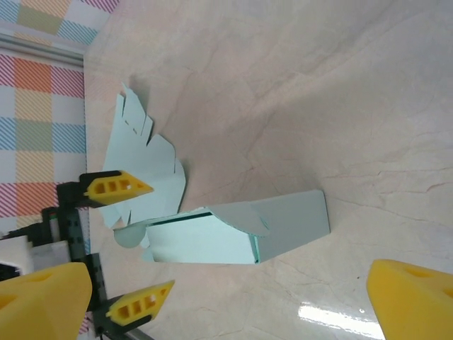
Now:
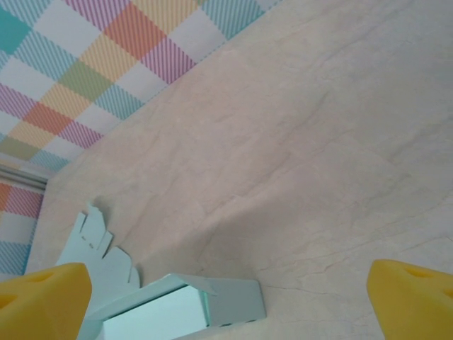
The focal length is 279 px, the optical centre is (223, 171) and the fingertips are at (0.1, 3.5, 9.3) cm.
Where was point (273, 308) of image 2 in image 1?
[341, 224]
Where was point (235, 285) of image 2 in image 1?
[293, 203]
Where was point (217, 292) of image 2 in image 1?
[269, 228]
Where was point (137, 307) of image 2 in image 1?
[180, 220]
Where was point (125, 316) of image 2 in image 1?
[168, 226]
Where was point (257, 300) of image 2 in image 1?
[322, 215]
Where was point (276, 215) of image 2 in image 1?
[357, 104]
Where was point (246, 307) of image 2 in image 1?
[307, 227]
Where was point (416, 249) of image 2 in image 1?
out of view
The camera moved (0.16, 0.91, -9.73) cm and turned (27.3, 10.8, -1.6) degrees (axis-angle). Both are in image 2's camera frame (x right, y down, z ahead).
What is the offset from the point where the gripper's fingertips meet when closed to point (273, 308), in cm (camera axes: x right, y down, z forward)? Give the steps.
Same point in image 1: (341, 224)
Lens distortion: small
With the camera's turn undone = (341, 224) rotated by (-27.3, -10.8, 1.6) degrees = (298, 383)
Disparity in y = 383 - 308 = 75 px
Pixels from centre = 383 - 171 = 212 px
Depth = (focal length · move down - pixels from centre · move ahead) / disparity = (279 · 0.91 - 212 · (-9.73)) / 75 = (253.89 - (-2062.76)) / 75 = 2316.65 / 75 = 30.9 cm
Right of the camera ≈ 5.6 cm
Down from the camera ≈ 15.3 cm
Offset = (right, down, depth) - fingertips = (5.6, 15.3, 30.9) - (0.1, 3.5, 9.3) = (5.5, 11.8, 21.6) cm
Between the fingers? no
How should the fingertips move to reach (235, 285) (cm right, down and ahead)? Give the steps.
Same point in image 1: (293, 203)
Lens distortion: small
With the camera's turn undone = (293, 203) rotated by (-27.3, -10.8, 1.6) degrees = (243, 356)
Disparity in y = 356 - 285 = 71 px
Pixels from centre = 356 - 171 = 185 px
Depth = (focal length · move down - pixels from centre · move ahead) / disparity = (279 · 0.91 - 185 · (-9.73)) / 71 = (253.89 - (-1800.05)) / 71 = 2053.94 / 71 = 28.9 cm
Right of the camera = (x - centre x) · depth / focal length = (235 - 223) · 28.9 / 279 = 1.2 cm
Down from the camera = (y - centre y) · depth / focal length = (285 - 171) · 28.9 / 279 = 11.8 cm
Offset = (right, down, depth) - fingertips = (1.2, 11.8, 28.9) - (0.1, 3.5, 9.3) = (1.1, 8.3, 19.6) cm
Between the fingers? no
